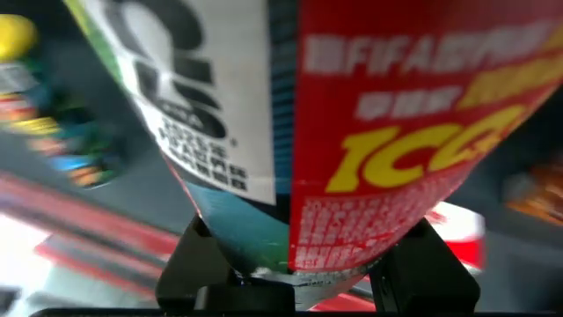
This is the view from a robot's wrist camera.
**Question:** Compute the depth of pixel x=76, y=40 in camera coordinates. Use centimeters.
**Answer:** 45.8 centimeters

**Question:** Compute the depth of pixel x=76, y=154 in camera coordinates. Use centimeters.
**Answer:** 33.8 centimeters

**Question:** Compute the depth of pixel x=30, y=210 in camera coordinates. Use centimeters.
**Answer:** 42.3 centimeters

